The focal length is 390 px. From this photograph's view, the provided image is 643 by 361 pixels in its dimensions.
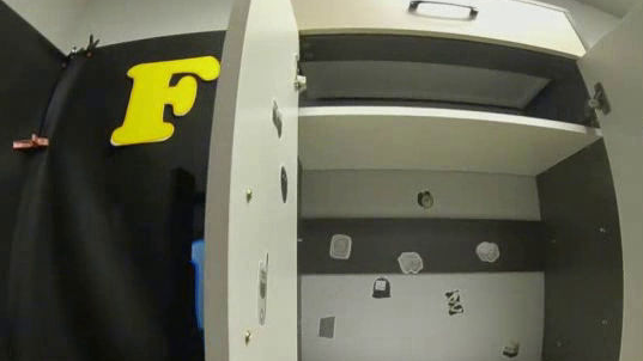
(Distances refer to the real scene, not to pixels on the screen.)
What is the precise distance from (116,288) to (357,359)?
556 millimetres

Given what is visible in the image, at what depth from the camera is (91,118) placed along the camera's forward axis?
0.898 meters

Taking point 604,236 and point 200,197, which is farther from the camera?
point 200,197

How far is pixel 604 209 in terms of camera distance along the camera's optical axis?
0.477 meters

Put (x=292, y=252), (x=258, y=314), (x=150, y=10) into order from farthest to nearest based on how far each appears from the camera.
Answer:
1. (x=150, y=10)
2. (x=292, y=252)
3. (x=258, y=314)

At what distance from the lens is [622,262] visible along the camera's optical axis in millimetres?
412

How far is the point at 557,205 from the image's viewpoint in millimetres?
633

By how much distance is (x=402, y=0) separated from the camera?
564 millimetres

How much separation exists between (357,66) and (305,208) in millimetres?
316

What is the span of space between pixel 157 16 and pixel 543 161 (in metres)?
1.170

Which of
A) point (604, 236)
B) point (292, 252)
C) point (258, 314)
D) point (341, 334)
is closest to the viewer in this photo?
point (258, 314)

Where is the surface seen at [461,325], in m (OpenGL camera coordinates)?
(0.272, -0.301, -0.643)

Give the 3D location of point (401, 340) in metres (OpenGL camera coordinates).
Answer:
(0.153, -0.330, -0.640)

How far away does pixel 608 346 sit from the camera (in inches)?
15.91

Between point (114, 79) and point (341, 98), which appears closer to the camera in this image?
point (341, 98)

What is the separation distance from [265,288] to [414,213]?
19.65 inches

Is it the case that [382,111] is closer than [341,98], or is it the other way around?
[382,111]

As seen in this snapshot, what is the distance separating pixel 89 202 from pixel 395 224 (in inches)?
27.90

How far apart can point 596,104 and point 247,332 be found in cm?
59.9

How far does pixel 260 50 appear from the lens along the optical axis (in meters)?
0.295

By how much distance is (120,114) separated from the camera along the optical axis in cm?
90.2

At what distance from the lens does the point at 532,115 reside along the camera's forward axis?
72.7 cm

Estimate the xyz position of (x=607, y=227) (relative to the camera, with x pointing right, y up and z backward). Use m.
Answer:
(0.435, -0.049, -0.464)
